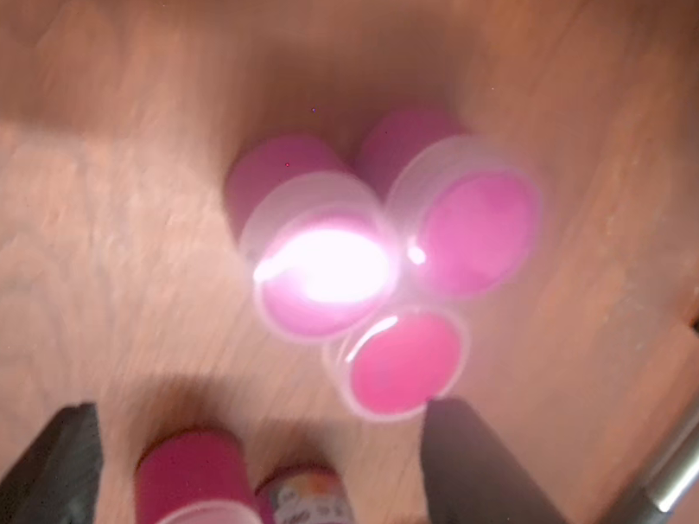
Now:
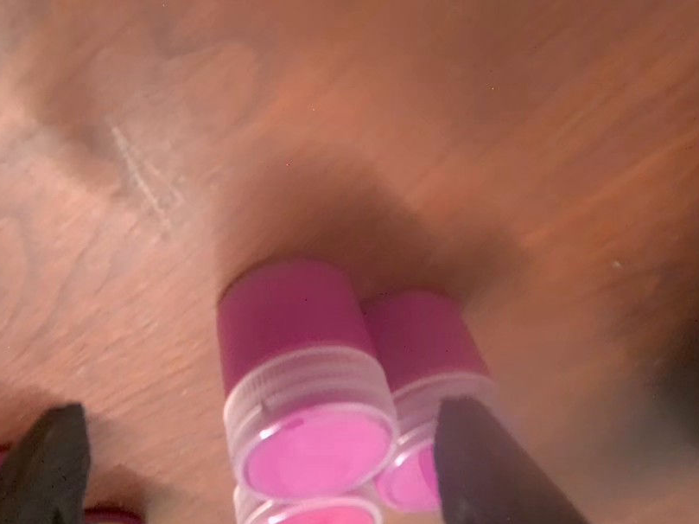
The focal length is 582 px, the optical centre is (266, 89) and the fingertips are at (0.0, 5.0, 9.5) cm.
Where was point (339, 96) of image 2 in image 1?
out of view
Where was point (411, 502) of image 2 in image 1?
[480, 285]
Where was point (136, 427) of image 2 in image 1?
[250, 374]
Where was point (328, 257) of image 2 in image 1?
[287, 127]
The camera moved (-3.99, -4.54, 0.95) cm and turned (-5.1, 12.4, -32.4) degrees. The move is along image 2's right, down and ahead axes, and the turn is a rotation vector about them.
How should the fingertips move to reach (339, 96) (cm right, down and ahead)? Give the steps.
Same point in image 1: out of view, so can't triangulate
Depth by eye ≈ 10.8 cm
Right of the camera = (x - centre x) × depth / focal length = (339 - 266) × 10.8 / 582 = 1.4 cm
Down from the camera = (y - centre y) × depth / focal length = (96 - 89) × 10.8 / 582 = 0.1 cm
Offset = (right, down, depth) - fingertips = (1.4, 0.1, 10.8) - (0.0, 5.0, 9.5) = (1.4, -4.9, 1.3) cm
Would closing now pinch that exact spot? no
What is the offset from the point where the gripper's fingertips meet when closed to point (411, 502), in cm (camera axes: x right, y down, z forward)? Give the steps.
Same point in image 1: (480, 285)
Lens distortion: small
With the camera's turn undone = (480, 285) rotated by (5.1, -12.4, 32.4) degrees = (234, 270)
Shift in y = 270 - 502 = -232 px
Pixels from centre = 270 - 89 = 181 px
Depth = (focal length × move down - pixels from centre × move ahead) / shift = (582 × (-4.54) - 181 × 0.95) / (-232) = (-2642.28 - 171.95) / (-232) = -2814.23 / (-232) = 12.1 cm
Right of the camera ≈ 3.0 cm
Down from the camera ≈ 8.0 cm
Offset = (right, down, depth) - fingertips = (3.0, 8.0, 12.1) - (0.0, 5.0, 9.5) = (3.0, 3.0, 2.6) cm
Would closing now pinch that exact spot? no
